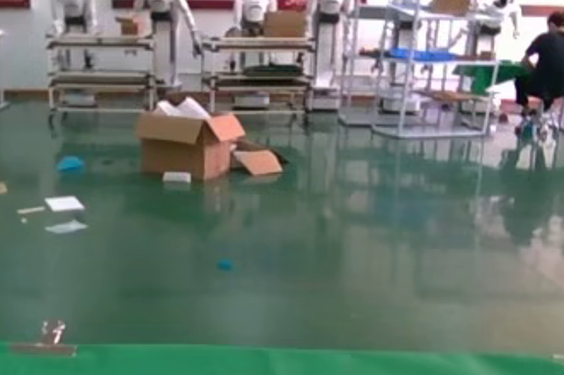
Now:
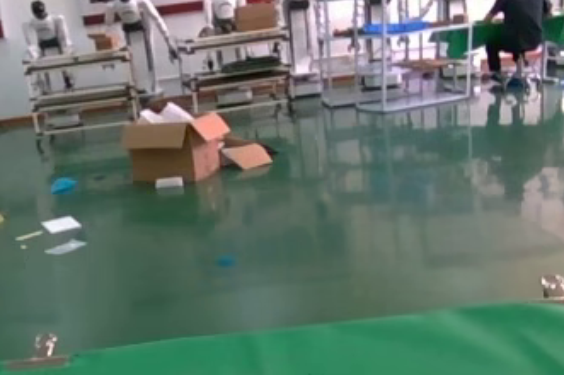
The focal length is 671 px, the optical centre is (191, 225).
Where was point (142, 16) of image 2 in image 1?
[171, 6]
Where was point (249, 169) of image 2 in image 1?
[258, 175]
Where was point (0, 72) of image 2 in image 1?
[22, 42]
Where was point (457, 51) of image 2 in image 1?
[480, 88]
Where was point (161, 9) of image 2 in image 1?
[191, 2]
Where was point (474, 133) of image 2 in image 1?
[484, 171]
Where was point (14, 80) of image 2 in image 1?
[35, 53]
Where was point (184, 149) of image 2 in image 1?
[197, 146]
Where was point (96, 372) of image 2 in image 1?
[103, 368]
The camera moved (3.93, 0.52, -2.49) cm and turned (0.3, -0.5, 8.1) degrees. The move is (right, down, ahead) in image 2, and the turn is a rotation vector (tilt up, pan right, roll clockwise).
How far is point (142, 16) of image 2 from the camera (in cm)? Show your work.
Match in image 1: (171, 6)
Lens distortion: small
Without the rotation = (171, 6) rotated by (-0.3, 0.5, -8.1) degrees = (147, 15)
Parallax in x = 147 − 142 = 5 px, too small to triangulate
Estimated depth ≈ 551.1 cm
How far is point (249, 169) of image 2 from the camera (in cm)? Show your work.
Match in image 1: (258, 175)
Lens distortion: small
Without the rotation = (258, 175) rotated by (-0.3, 0.5, -8.1) degrees = (256, 169)
Parallax in x = 256 − 249 = 7 px, too small to triangulate
Estimated depth ≈ 457.5 cm
